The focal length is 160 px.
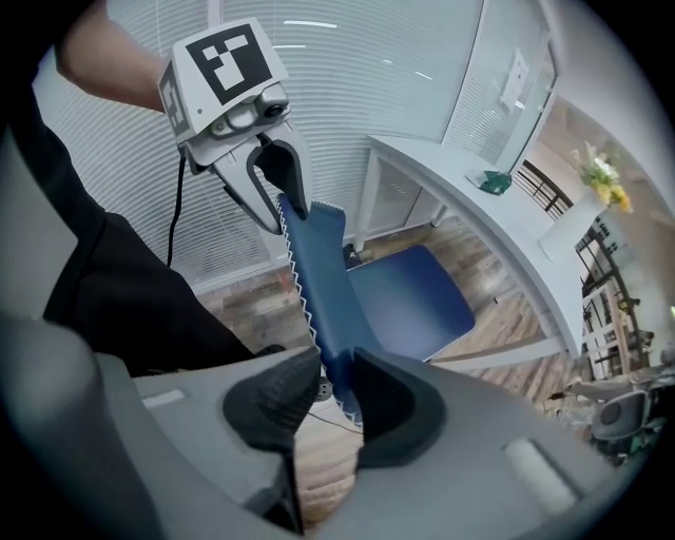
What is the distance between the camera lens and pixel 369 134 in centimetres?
58.8

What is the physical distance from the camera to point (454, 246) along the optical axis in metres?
1.32

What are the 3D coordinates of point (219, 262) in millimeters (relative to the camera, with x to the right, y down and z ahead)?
(-704, -49, 818)

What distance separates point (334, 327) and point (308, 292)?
3.7 cm

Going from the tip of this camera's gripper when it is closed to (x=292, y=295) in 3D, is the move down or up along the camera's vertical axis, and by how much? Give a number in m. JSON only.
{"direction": "down", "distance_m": 0.108}

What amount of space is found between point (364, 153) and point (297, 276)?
0.79 meters

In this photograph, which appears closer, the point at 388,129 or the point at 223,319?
the point at 388,129

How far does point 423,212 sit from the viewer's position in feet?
4.18

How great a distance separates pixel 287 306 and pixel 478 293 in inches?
57.88

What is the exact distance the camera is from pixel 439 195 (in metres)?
0.42

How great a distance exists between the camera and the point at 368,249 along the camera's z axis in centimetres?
121.1

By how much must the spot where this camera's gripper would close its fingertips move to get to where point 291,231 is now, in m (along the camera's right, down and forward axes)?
(-0.040, -0.092, 0.046)

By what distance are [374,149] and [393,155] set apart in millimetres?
126

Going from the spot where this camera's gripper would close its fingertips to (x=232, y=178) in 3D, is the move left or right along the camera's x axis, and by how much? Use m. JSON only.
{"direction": "left", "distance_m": 0.088}

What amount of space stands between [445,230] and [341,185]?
127.7 centimetres

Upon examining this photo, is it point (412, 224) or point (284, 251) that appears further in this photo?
point (412, 224)

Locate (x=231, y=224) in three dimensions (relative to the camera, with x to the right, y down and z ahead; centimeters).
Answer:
(-52.7, -22.8, 68.3)

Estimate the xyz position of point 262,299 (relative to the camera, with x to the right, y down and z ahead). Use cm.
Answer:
(-48.5, 18.2, 94.7)

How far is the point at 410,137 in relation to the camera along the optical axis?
0.65 meters

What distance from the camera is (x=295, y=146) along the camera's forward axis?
5.75 inches

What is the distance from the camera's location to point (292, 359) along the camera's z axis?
3.29 inches

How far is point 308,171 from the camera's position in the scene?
0.558 feet

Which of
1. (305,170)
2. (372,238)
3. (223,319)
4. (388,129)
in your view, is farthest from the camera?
(372,238)

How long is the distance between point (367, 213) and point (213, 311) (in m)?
1.16

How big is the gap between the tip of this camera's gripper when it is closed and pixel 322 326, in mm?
18

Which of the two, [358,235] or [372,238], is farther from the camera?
[372,238]

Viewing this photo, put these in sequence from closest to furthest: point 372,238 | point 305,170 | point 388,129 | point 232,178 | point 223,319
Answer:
point 232,178, point 305,170, point 388,129, point 223,319, point 372,238
